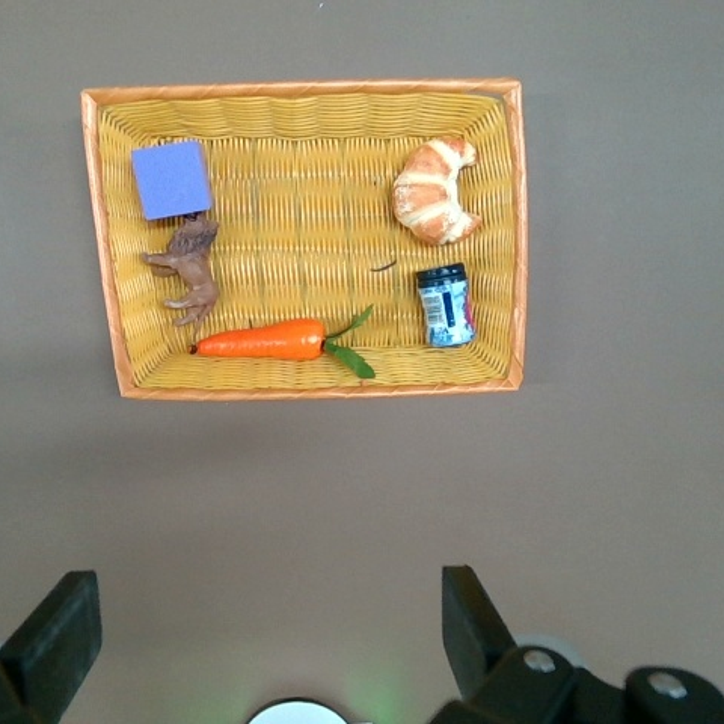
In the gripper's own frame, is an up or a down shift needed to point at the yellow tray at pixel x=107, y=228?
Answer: up
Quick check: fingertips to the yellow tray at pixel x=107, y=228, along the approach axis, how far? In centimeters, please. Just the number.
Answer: 38.7
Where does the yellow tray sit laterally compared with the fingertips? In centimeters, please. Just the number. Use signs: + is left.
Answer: 17.1
